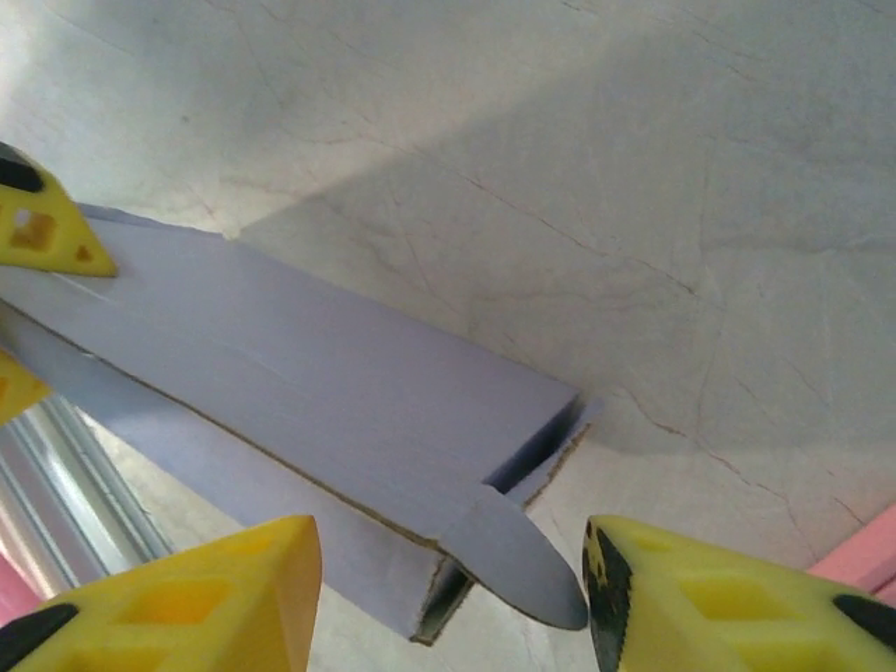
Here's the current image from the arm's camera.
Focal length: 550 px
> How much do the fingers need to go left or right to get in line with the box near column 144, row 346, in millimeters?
left by 68 millimeters
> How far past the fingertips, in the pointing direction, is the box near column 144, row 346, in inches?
1.6 inches
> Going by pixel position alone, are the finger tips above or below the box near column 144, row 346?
below
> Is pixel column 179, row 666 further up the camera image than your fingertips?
no
